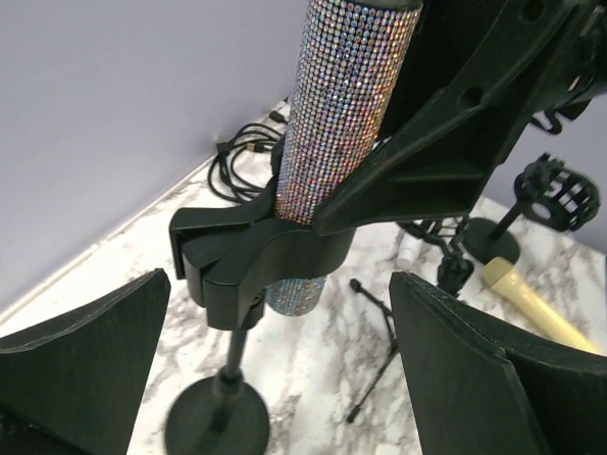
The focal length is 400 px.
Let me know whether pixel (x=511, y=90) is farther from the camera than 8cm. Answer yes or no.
yes

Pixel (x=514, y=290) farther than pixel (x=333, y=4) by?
47.4cm

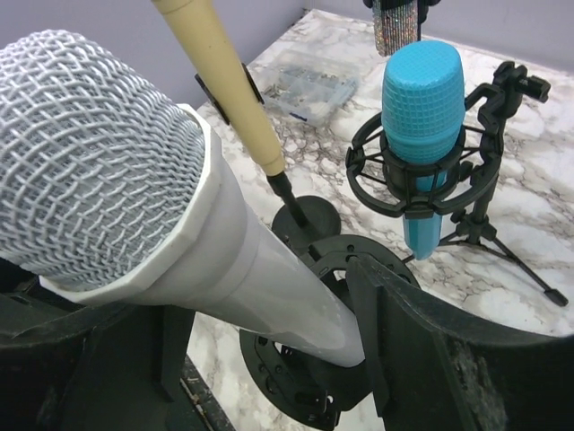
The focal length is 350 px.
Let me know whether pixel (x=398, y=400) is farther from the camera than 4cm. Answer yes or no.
yes

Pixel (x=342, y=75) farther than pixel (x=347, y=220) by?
16.4cm

